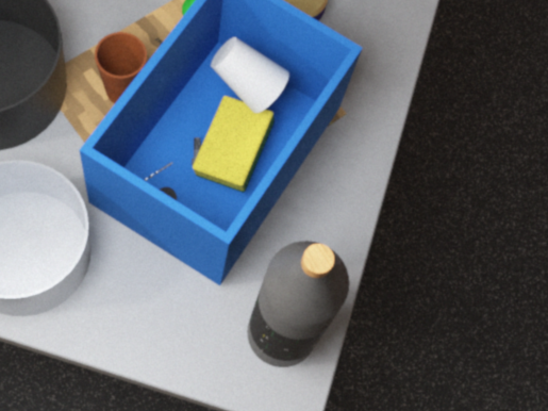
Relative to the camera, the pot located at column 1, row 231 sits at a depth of 4.2 ft.
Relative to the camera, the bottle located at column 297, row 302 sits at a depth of 3.4 ft.
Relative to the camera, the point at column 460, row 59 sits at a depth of 7.6 ft.
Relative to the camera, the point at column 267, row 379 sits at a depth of 4.1 ft.
